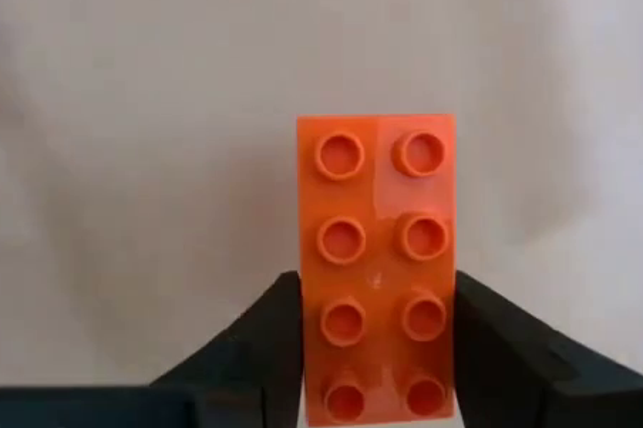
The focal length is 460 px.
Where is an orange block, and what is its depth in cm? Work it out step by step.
Position in the image: (374, 159)
Opposite edges: (375, 115), (381, 421)
Size in the image = sqrt((381 - 375)**2 + (421 - 115)**2) = 306 px
Actual size ~ 6.1 cm
Depth = focal length * actual size / size in the image = 460 * 6.1 / 306 = 9.2 cm
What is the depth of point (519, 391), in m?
0.065
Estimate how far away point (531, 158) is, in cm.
18.1
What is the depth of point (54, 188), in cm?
11.5
